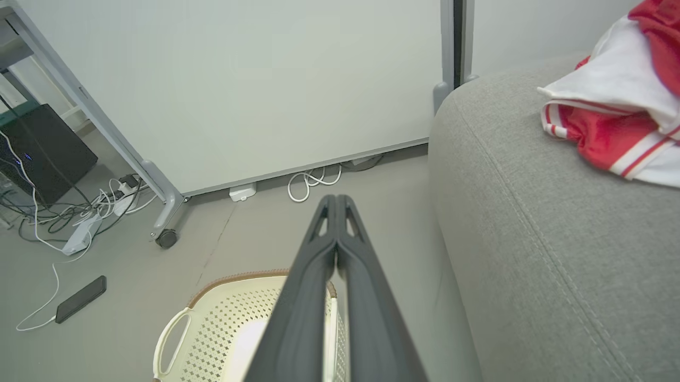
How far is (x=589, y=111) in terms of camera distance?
21.7 cm

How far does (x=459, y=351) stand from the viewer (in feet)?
1.421

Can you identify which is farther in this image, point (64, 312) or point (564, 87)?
point (64, 312)

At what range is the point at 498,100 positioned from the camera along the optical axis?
33.9 centimetres

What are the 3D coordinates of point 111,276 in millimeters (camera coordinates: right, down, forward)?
(-747, 288, 828)

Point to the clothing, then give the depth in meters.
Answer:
(611, 116), 0.204 meters

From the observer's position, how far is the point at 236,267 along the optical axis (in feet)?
2.338

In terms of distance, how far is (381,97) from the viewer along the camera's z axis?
705 millimetres

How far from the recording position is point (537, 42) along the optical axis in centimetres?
60.4

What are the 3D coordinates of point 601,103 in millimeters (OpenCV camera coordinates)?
(223, -72, 204)

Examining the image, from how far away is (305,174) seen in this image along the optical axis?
931 mm

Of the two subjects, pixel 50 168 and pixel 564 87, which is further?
pixel 50 168

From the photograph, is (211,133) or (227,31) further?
(211,133)

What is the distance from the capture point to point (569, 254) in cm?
18.2

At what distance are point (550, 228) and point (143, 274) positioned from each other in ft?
3.301

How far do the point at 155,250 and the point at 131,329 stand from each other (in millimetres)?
276

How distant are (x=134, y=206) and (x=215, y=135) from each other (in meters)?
0.680

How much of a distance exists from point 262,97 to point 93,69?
44.6 centimetres
